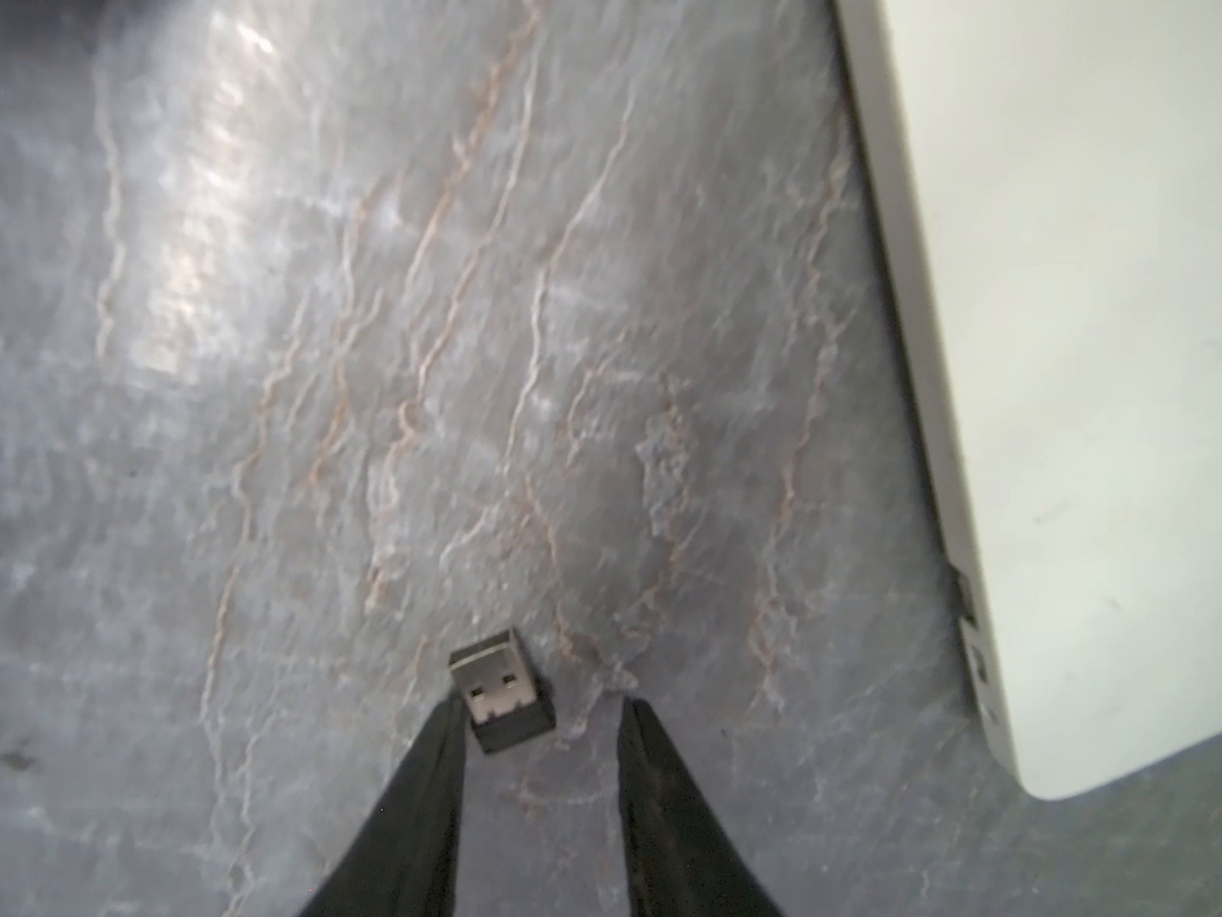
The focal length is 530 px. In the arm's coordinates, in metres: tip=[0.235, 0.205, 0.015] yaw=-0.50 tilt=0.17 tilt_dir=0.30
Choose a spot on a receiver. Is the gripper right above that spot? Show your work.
Receiver: at (500, 691)
Spot straight below the gripper: (538, 724)
Error right in the picture: about -0.007 m
Error up in the picture: about 0.008 m
Picture right, in the arm's axes = (cos(yaw), sin(yaw)) = (cos(-0.50), sin(-0.50)) = (0.878, -0.479)
Picture up, in the arm's axes = (-sin(yaw), cos(yaw)) = (0.479, 0.878)
Move = error right * picture right + error up * picture up = -0.007 * (0.878, -0.479) + 0.008 * (0.479, 0.878) = (-0.002, 0.010) m
Goal = tip + move = (0.235, 0.205) + (-0.002, 0.010) = (0.233, 0.215) m
Length of the move = sqrt((-0.002)^2 + 0.010^2) = 0.010 m
Lined up (within 0.02 m)? 0.010 < 0.02, so yes
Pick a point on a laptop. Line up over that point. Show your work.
Laptop: at (1122, 345)
Spot straight below the gripper: (538, 724)
Error right in the picture: about 0.079 m
Error up in the picture: about 0.067 m
Picture right, in the arm's axes = (cos(yaw), sin(yaw)) = (cos(-0.50), sin(-0.50)) = (0.878, -0.479)
Picture up, in the arm's axes = (-sin(yaw), cos(yaw)) = (0.479, 0.878)
Move = error right * picture right + error up * picture up = 0.079 * (0.878, -0.479) + 0.067 * (0.479, 0.878) = (0.101, 0.021) m
Goal = tip + move = (0.235, 0.205) + (0.101, 0.021) = (0.336, 0.226) m
Length of the move = sqrt(0.101^2 + 0.021^2) = 0.103 m
Lined up to begin with (within 0.02 m)? 0.103 >= 0.02, so no
